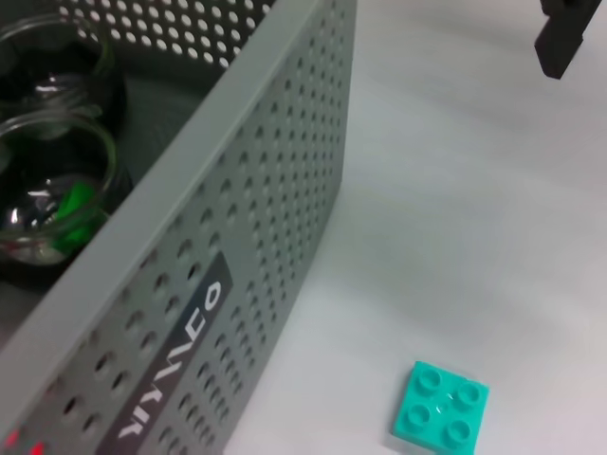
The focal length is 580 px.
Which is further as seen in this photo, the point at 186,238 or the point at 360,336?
the point at 360,336

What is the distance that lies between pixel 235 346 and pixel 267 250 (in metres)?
0.034

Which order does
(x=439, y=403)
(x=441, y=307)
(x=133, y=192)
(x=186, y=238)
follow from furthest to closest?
(x=441, y=307) → (x=439, y=403) → (x=186, y=238) → (x=133, y=192)

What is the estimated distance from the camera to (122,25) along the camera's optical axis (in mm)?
326

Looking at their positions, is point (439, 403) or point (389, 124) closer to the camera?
point (439, 403)

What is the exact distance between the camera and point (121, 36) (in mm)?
332

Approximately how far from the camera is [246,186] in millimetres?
161

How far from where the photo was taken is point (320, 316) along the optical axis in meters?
0.268

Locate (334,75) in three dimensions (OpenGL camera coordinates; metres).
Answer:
(0.014, 0.058, -0.214)

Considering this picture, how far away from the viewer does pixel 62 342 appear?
0.309 feet

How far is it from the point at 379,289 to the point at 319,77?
0.116m

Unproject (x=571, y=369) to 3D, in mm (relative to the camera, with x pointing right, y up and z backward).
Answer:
(117, -59, -250)

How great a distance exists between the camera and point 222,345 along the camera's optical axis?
0.591ft

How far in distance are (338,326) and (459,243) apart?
76 mm

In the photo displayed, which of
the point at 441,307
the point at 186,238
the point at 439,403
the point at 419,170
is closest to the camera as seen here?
the point at 186,238

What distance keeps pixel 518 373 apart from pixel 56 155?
239mm

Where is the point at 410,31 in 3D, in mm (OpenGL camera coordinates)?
(75, 133, -385)

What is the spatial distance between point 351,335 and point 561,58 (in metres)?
0.140

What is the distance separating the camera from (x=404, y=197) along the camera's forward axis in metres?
0.306

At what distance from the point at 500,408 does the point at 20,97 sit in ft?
0.973

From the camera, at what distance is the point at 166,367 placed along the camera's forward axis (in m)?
0.146

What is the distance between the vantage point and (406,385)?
0.814 feet

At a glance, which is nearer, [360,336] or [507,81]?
[360,336]
